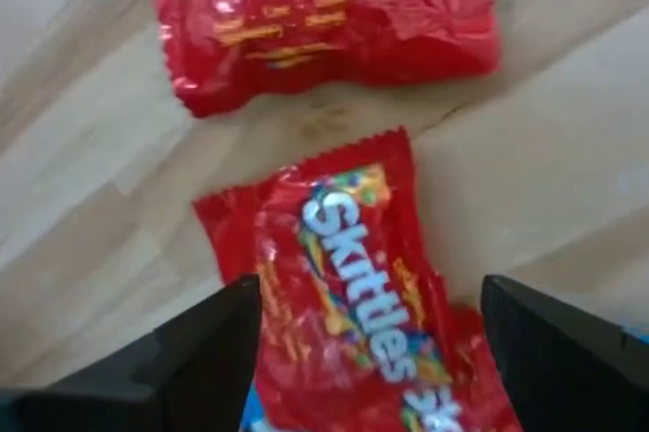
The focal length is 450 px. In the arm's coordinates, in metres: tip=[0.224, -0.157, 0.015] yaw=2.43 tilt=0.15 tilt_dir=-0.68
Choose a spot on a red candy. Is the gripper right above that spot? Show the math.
Red candy: pixel (362, 314)
Going straight down, the gripper lands at: (377, 272)
Gap right in the image ≈ -0.004 m
Gap up in the image ≈ -0.012 m
Image right, in the arm's axes = (cos(yaw), sin(yaw)) = (cos(2.43), sin(2.43)) = (-0.757, 0.653)
Image up, in the arm's axes = (-sin(yaw), cos(yaw)) = (-0.653, -0.757)
Move = gap right * image right + gap up * image up = -0.004 * (-0.757, 0.653) + (-0.012) * (-0.653, -0.757) = (0.011, 0.006) m
New position = tip + move = (0.224, -0.157) + (0.011, 0.006) = (0.235, -0.151) m
Length of the move = sqrt(0.011^2 + 0.006^2) = 0.013 m
Lined up (within 0.02 m)? 0.013 < 0.02, so yes
